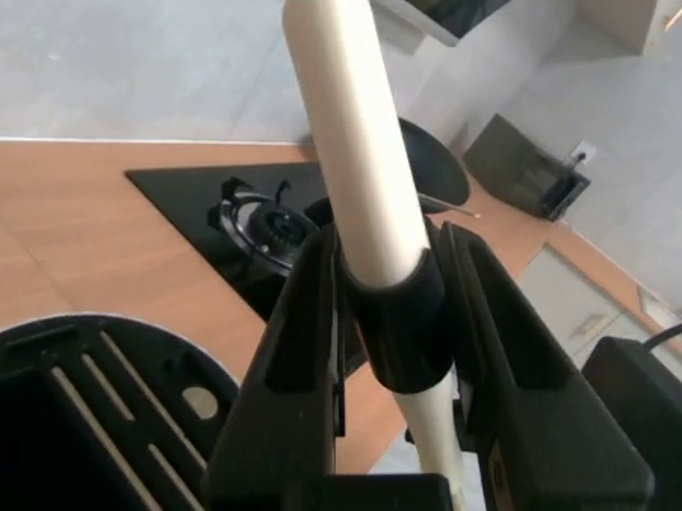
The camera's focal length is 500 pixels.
Question: Is the surface at (x=65, y=85) nearer the camera than the surface at (x=21, y=315) is? Return a boolean.
Answer: false

Question: please estimate depth for the gas hob @ (x=253, y=215)
[inches]
Answer: 25.7

Question: how far between the gas hob @ (x=253, y=215) and the surface at (x=35, y=238)
[inches]
Answer: 10.0

Question: What is the depth value of the surface at (x=271, y=272), in inches?
Answer: 25.5

Question: What's the depth of the surface at (x=581, y=147) in this frame, in inches?
Answer: 62.5

Question: How much farther than the surface at (x=35, y=238) is the surface at (x=555, y=37) from the camera, in inches?
Answer: 43.0

Question: The surface at (x=2, y=315) is how far from the camera, in inches?
Answer: 15.5

